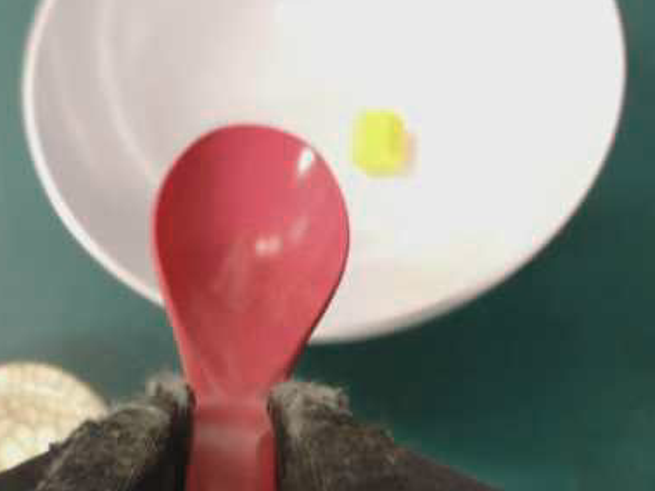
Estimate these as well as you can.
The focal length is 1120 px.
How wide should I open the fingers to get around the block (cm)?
1.8 centimeters.
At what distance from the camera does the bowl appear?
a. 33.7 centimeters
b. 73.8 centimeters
a
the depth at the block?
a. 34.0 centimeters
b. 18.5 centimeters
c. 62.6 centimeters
a
